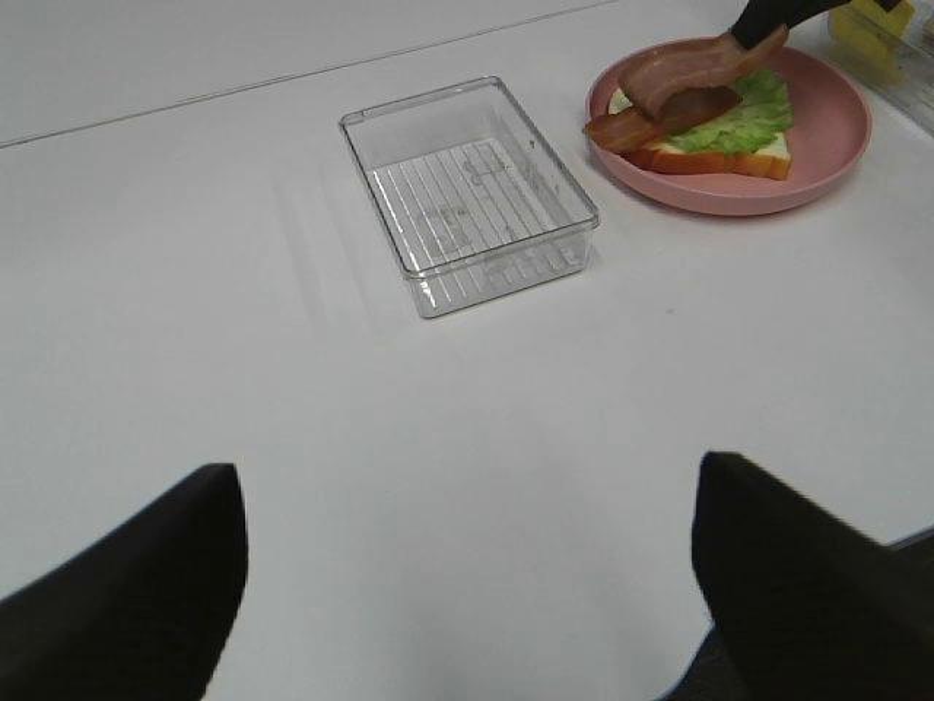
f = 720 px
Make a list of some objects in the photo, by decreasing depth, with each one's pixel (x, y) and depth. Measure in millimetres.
pink plate: [831, 132], 556 mm
green lettuce leaf: [763, 111], 554 mm
bread slice: [772, 161], 528 mm

